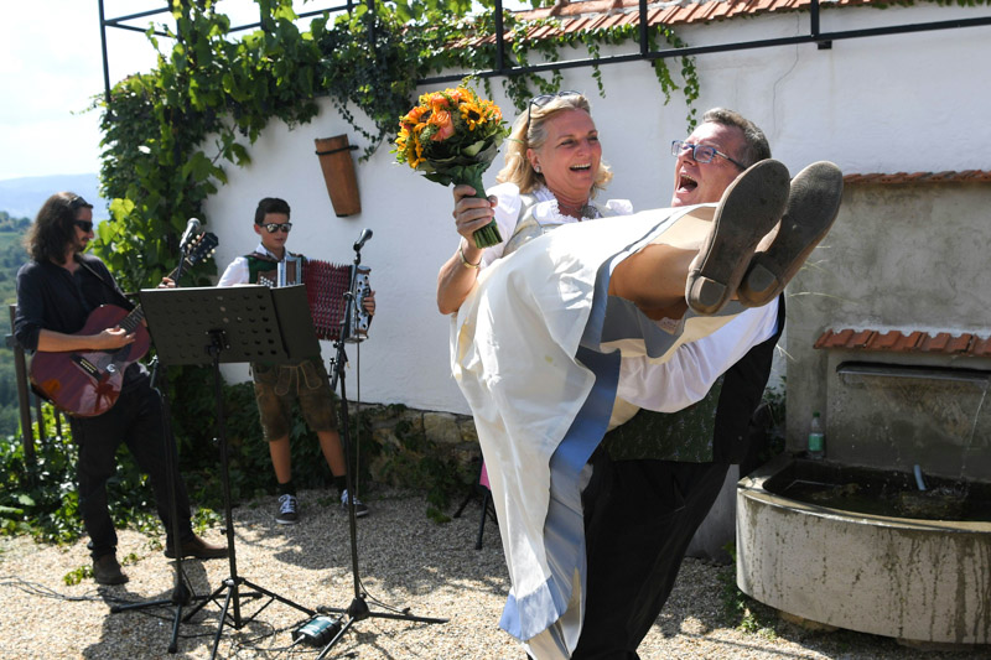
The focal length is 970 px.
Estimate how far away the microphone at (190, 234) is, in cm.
502.0
